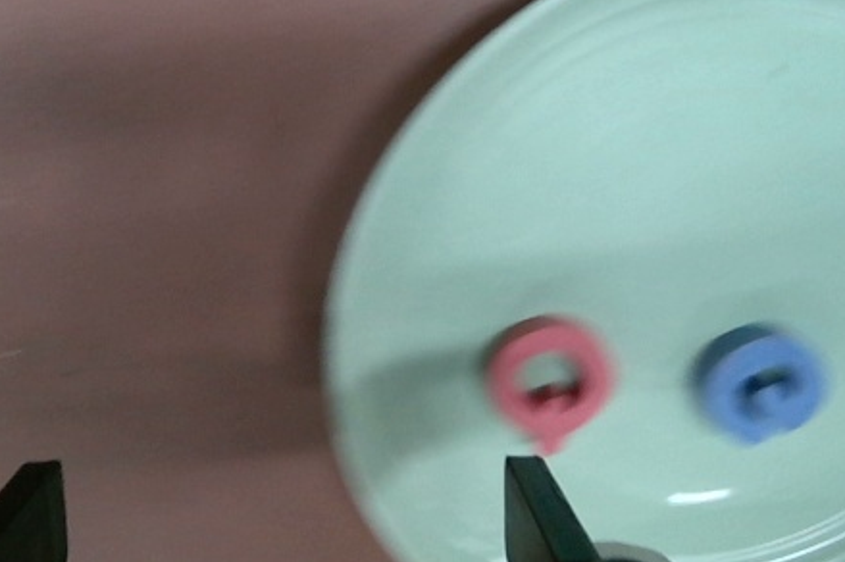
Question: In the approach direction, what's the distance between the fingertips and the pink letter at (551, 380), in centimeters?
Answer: 3.9cm

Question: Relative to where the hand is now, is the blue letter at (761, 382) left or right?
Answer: Right

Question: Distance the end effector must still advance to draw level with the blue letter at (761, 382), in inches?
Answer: 1.4in

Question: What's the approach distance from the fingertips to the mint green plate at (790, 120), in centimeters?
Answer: 2.6cm

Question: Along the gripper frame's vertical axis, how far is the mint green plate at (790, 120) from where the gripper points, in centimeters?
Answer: 7.7cm up

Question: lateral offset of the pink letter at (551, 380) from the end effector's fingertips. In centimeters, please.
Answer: 7.0cm to the right

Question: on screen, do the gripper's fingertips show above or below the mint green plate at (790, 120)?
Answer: Below

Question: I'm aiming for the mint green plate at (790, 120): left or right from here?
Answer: Right

